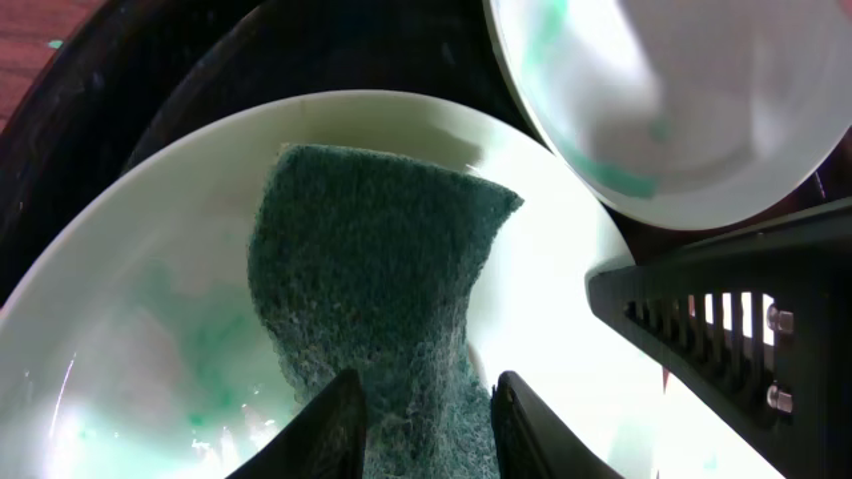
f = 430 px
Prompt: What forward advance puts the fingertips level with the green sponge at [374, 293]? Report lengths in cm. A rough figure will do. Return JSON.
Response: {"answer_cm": 3}

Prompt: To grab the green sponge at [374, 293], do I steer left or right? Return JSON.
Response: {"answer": "left"}

